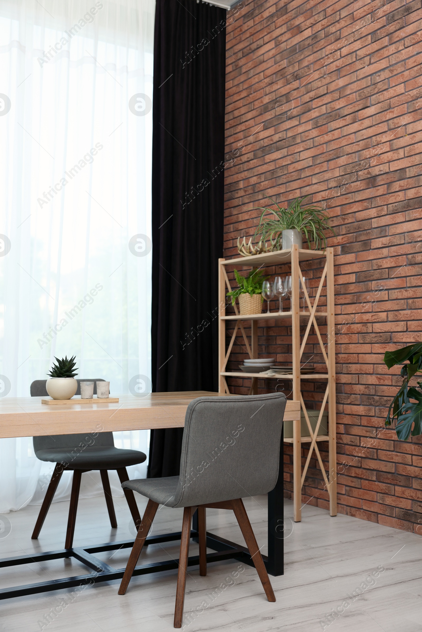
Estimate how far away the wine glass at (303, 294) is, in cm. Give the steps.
Endpoints: (304, 276), (304, 311)
Real size ≈ 22.1 cm
Size in the image = 311 − 276 = 35 px
Focal length ≈ 590 px
Depth = focal length × real size ÷ size in the image = 590 × 22.1 ÷ 35 = 372.5 cm
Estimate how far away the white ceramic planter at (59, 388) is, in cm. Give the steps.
Endpoints: (45, 388), (77, 388)
Real size ≈ 12.3 cm
Size in the image = 77 − 45 = 32 px
Depth = focal length × real size ÷ size in the image = 590 × 12.3 ÷ 32 = 226.8 cm
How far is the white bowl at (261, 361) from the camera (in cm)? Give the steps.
Endpoints: (243, 362), (275, 361)
Real size ≈ 20.2 cm
Size in the image = √((275 − 243)² + (362 − 361)²) = 32 px
Depth = focal length × real size ÷ size in the image = 590 × 20.2 ÷ 32 = 372.4 cm
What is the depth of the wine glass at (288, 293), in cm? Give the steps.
Endpoints: (290, 275), (290, 310)
Real size ≈ 20.9 cm
Size in the image = 310 − 275 = 35 px
Depth = focal length × real size ÷ size in the image = 590 × 20.9 ÷ 35 = 352.3 cm
